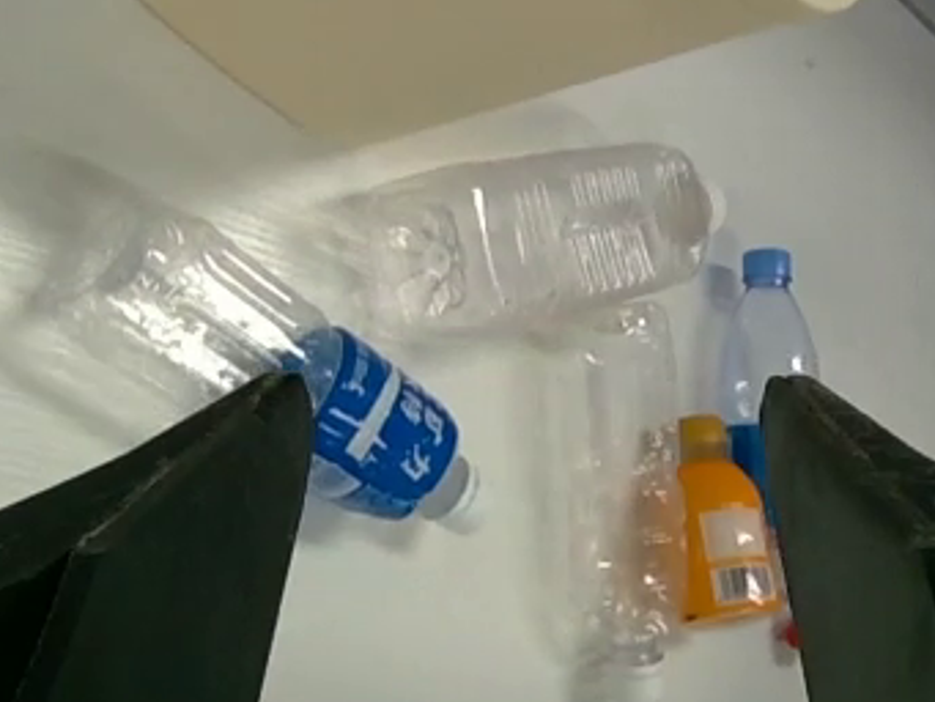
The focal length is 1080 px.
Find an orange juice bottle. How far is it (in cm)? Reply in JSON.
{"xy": [727, 588], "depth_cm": 57.8}
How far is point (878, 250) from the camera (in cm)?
87.9
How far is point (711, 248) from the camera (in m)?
0.71
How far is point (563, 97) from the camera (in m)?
0.63
